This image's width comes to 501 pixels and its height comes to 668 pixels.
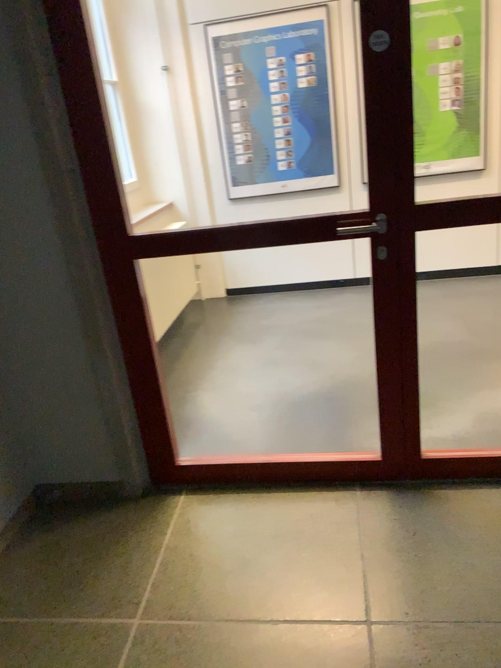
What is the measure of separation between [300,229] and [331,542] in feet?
3.62

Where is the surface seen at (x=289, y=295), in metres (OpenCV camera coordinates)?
(0.34, -0.27, 4.68)

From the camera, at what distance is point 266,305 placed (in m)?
4.53

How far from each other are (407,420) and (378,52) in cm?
130

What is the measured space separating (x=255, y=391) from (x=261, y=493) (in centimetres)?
93

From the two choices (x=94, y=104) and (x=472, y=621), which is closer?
(x=472, y=621)

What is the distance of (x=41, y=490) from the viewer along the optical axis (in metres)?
2.41

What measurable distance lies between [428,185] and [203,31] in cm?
205

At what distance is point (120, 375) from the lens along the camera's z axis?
2.21 m

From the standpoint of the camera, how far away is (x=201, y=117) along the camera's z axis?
439 cm

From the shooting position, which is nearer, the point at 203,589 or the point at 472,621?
the point at 472,621

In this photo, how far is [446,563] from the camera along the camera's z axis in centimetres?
181

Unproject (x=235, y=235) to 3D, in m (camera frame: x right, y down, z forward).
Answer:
(-0.05, -0.32, 1.92)

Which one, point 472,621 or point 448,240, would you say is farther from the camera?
point 448,240

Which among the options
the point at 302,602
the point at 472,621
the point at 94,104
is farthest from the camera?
the point at 94,104

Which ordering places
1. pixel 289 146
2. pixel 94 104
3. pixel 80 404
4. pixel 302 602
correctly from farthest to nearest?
1. pixel 289 146
2. pixel 80 404
3. pixel 94 104
4. pixel 302 602

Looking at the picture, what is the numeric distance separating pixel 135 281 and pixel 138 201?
9.00ft

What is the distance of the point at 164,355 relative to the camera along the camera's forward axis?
376 cm

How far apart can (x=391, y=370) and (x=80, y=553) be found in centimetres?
134

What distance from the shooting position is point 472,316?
379cm

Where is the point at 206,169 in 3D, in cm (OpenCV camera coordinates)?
(-35, -128, 453)

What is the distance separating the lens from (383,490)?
221 cm

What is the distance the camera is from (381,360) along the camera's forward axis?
2.04 m
